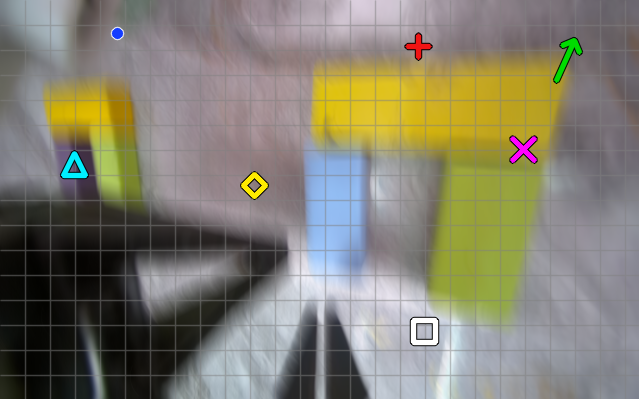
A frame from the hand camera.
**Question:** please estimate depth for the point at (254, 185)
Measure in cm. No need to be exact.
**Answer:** 14 cm

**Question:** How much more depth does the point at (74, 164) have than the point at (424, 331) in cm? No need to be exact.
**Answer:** 7 cm

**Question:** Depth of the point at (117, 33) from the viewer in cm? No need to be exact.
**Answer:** 17 cm

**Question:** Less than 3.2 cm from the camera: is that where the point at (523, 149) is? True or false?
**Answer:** false

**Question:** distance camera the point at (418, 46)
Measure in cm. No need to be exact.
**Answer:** 10 cm

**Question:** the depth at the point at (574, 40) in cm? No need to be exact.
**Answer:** 8 cm

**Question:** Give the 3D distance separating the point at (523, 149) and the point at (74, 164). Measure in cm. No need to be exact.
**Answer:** 30 cm

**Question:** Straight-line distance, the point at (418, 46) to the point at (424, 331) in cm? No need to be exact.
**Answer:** 13 cm

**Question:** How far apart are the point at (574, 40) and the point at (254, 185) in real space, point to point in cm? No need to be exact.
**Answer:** 15 cm

